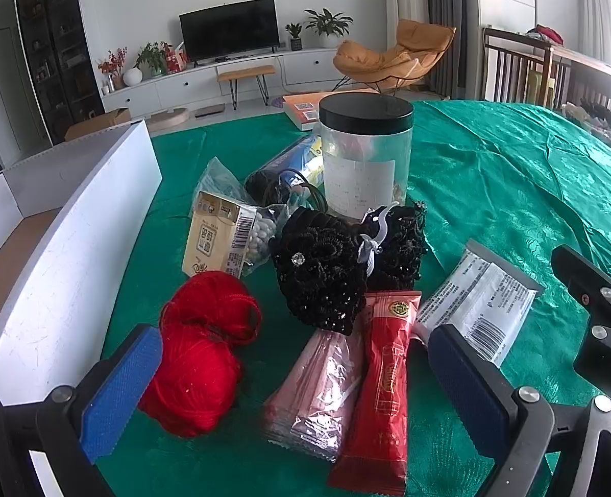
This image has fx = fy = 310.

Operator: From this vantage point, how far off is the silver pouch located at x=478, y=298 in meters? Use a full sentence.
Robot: In this image, the depth of the silver pouch located at x=478, y=298 is roughly 0.211 m.
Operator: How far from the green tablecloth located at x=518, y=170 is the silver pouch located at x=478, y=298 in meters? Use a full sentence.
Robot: Measured in 3D, the distance from the silver pouch located at x=478, y=298 to the green tablecloth located at x=518, y=170 is 0.297 m.
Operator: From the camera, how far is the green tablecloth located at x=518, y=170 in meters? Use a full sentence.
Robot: Seen from the camera, the green tablecloth located at x=518, y=170 lies at a depth of 0.382 m.
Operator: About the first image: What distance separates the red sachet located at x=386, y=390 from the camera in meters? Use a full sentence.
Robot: The estimated depth of the red sachet located at x=386, y=390 from the camera is 0.165 m.
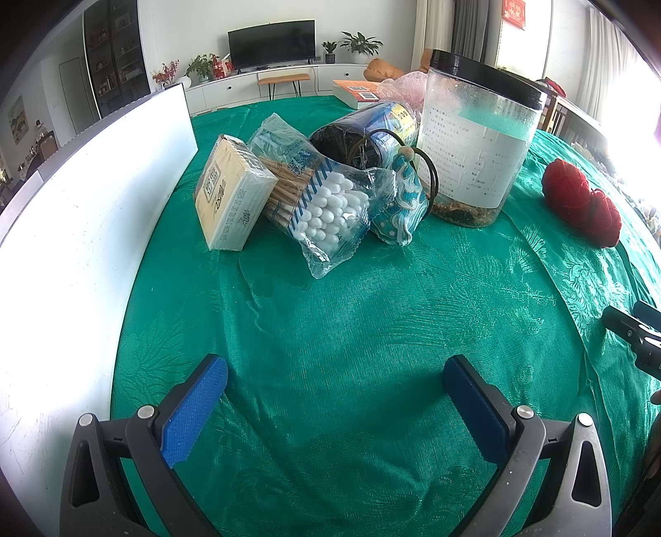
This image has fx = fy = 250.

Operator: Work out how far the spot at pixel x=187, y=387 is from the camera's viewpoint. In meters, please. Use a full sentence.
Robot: The spot at pixel x=187, y=387 is at a depth of 0.078 m.
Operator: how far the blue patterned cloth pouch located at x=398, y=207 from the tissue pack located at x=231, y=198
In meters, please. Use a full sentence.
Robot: The blue patterned cloth pouch located at x=398, y=207 and the tissue pack located at x=231, y=198 are 0.094 m apart.
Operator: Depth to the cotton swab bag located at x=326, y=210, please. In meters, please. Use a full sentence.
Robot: The distance between the lens and the cotton swab bag located at x=326, y=210 is 0.125 m.
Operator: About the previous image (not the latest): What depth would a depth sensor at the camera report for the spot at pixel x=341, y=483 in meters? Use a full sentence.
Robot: The spot at pixel x=341, y=483 appears at a camera distance of 0.142 m.
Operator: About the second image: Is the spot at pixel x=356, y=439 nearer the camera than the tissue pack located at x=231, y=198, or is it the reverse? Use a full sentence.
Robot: For the spot at pixel x=356, y=439 versus the tissue pack located at x=231, y=198, closer to the camera is the spot at pixel x=356, y=439.
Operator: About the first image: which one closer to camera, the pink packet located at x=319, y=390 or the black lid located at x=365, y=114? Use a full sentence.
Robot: Depth-wise, of the pink packet located at x=319, y=390 and the black lid located at x=365, y=114, the nearer is the pink packet.
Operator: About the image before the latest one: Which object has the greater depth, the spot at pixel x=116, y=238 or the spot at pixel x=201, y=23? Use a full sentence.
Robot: Ranking the spot at pixel x=116, y=238 and the spot at pixel x=201, y=23 by depth, the farther comes out as the spot at pixel x=201, y=23.
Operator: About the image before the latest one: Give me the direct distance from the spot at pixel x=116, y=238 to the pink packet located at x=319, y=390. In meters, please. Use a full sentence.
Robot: The real-world distance between the spot at pixel x=116, y=238 and the pink packet located at x=319, y=390 is approximately 0.248 m.
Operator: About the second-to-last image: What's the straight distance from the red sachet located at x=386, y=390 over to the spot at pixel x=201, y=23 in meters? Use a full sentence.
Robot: Measured in 3D, the distance from the red sachet located at x=386, y=390 to the spot at pixel x=201, y=23 is 3.021 m.
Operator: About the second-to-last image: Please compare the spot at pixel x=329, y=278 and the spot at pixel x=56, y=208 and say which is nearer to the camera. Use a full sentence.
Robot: Of the spot at pixel x=56, y=208 and the spot at pixel x=329, y=278, the one nearer the lens is the spot at pixel x=329, y=278.
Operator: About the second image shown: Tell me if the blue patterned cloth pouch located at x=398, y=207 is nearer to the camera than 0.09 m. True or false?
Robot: false
